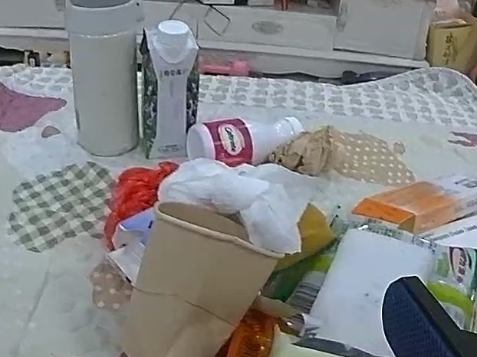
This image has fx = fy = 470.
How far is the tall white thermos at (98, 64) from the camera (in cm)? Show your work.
Actual size ≈ 6.4 cm
Opposite edges: (70, 67), (139, 60)
Size in pixels = √((139 - 70)² + (67 - 60)²) = 69 px
Depth = focal length · actual size / size in pixels = 470 · 6.4 / 69 = 43.6 cm
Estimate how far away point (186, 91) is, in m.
0.438
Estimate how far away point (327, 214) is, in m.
0.395
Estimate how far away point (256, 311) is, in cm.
27.6
